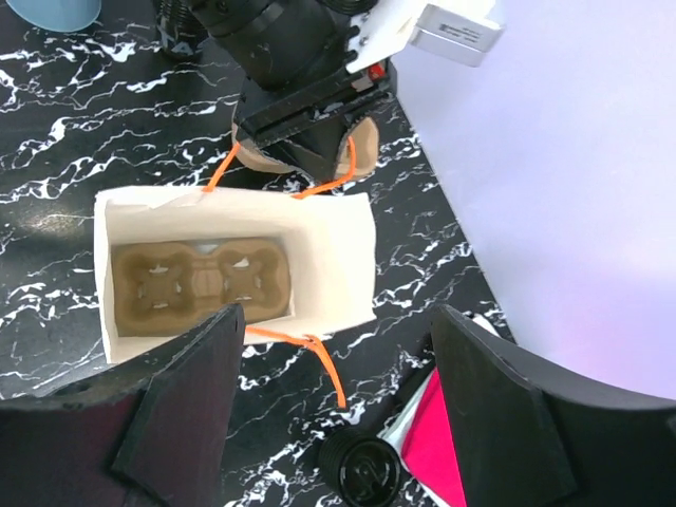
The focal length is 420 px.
**Question:** From this vantage point, how far off is the spot at (426, 401)? Report lengths in millimetres. No need to be exact.
**Answer:** 632 mm

**Question:** Check if the spot at (476, 104) is closer to camera than the spot at (49, 334). Return a boolean.
**Answer:** false

**Question:** camera to the spot at (504, 331) distance pls
Report lengths in millimetres. No need to be exact.
**Answer:** 782 mm

**Question:** How far away from the viewer does the spot at (458, 481) sit? Report lengths in millimetres. No need to be exact.
**Answer:** 615 mm

**Question:** the spot at (624, 186) further than 200 mm from cam
Return a boolean.
**Answer:** true

**Question:** Along the viewing direction, how far away is the spot at (137, 446)? Report lengths in millimetres. No need to be exact.
**Answer:** 70 mm

**Question:** Quick check: how far is the spot at (504, 331) from the spot at (426, 401)? Report lengths in millimetres. No need to be exact.
**Answer:** 247 mm

